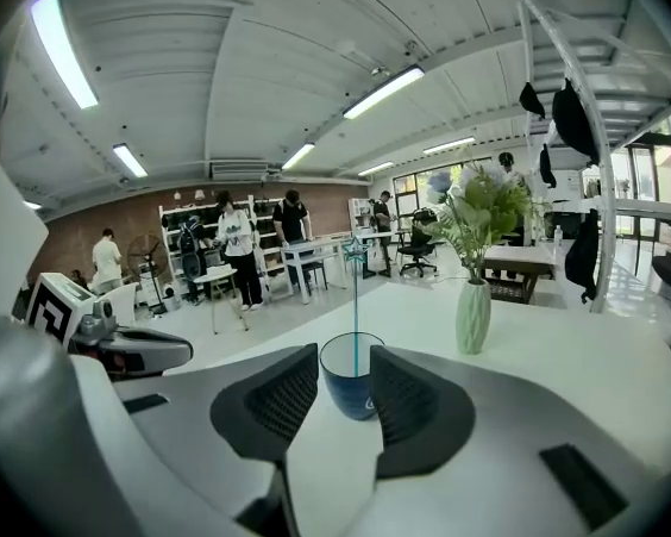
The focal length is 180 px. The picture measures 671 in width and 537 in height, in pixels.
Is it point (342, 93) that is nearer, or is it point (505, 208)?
point (505, 208)

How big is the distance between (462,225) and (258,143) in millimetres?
4532

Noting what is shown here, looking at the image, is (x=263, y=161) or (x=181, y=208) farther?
(x=263, y=161)

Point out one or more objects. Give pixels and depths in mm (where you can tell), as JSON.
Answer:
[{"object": "cup", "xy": [353, 387], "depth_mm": 178}, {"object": "star stick", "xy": [355, 306]}]

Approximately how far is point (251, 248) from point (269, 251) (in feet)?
7.273

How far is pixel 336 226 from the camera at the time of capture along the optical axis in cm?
583.2

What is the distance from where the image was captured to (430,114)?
9.015ft

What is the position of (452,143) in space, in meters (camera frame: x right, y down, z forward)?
(2.793, -2.944, 3.253)

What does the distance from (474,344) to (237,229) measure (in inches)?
110.23

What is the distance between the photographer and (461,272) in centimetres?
298.5

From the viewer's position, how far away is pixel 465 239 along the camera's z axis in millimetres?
252

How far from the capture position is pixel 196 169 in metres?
3.656

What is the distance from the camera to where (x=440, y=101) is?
2263 millimetres

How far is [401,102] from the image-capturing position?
2429mm

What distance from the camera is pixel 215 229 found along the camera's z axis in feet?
12.936

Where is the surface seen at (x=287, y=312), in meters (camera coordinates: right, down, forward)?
(-0.693, 0.638, 2.534)

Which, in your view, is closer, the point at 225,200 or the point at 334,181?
the point at 225,200

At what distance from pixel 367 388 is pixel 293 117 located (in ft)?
12.696
